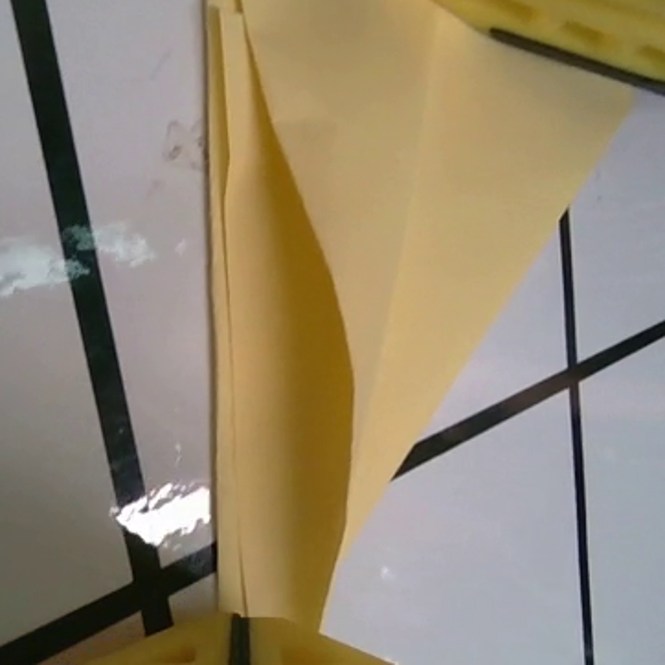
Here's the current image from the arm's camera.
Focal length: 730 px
Q: gap between jaw tips and the paper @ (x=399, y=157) in centimetres? Format: JSON
A: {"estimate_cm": 7.4}
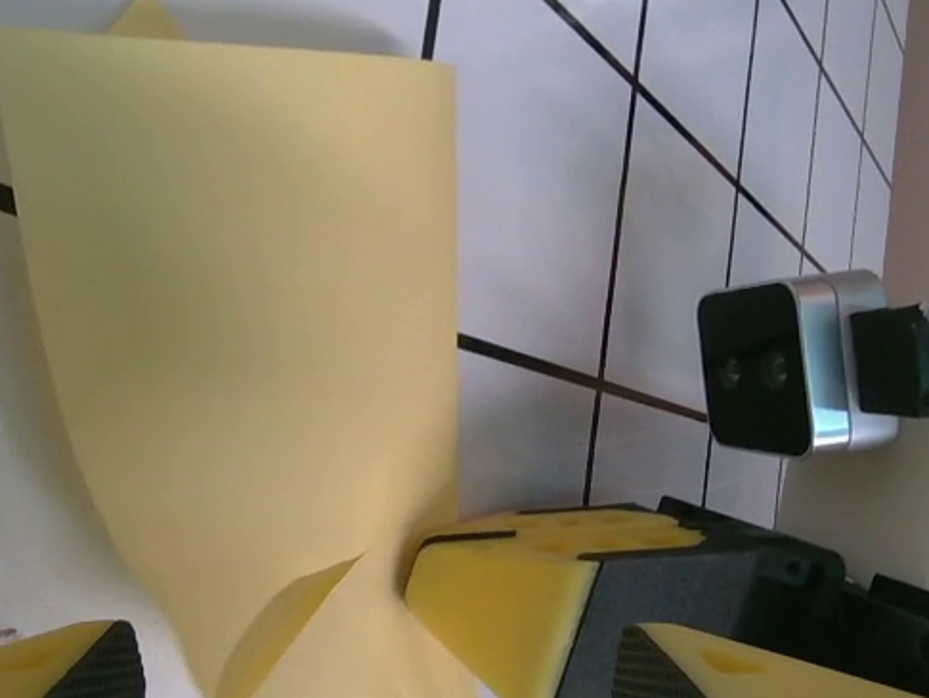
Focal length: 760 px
Q: gap between jaw tips and the paper @ (x=237, y=209) in centimetres? Format: JSON
A: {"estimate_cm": 7.7}
